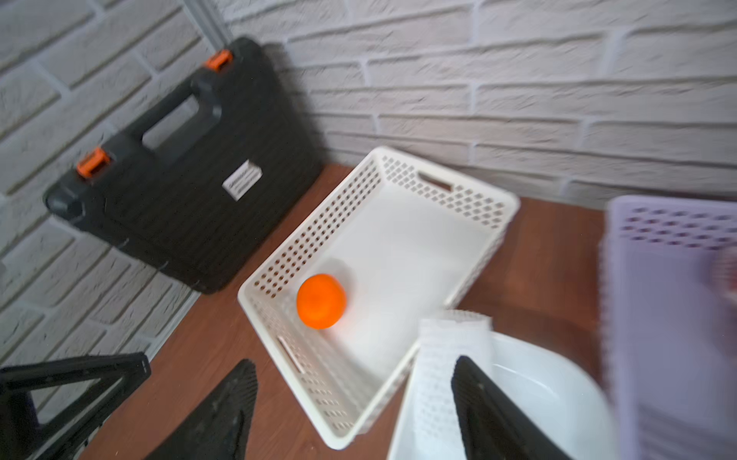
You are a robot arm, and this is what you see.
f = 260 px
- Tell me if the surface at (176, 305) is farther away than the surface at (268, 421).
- yep
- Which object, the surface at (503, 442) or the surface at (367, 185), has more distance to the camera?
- the surface at (367, 185)
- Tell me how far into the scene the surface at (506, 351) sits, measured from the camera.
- 0.269 m
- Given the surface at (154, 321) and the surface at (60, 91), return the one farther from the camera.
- the surface at (154, 321)
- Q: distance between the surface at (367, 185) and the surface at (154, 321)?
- 0.514 m
